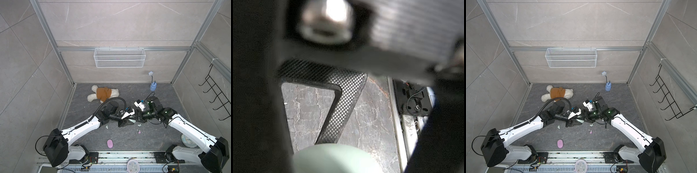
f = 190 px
When the spot at pixel 359,143 and the spot at pixel 386,94 are compared by distance to the camera, the closer is the spot at pixel 359,143.
A straight line from the spot at pixel 353,73 to the spot at pixel 359,143 would be 9.2 in long.
The scene depth at the spot at pixel 409,129 is 14.3 in.
The distance from the camera to the spot at pixel 326,131 is 4.3 in.
Of the spot at pixel 353,73 and the spot at pixel 375,104, the camera is farther from the spot at pixel 375,104.
The spot at pixel 370,102 has a depth from the camera of 14.9 in.
A string stretched from the spot at pixel 326,131 to the spot at pixel 409,129 would measure 11.4 in.
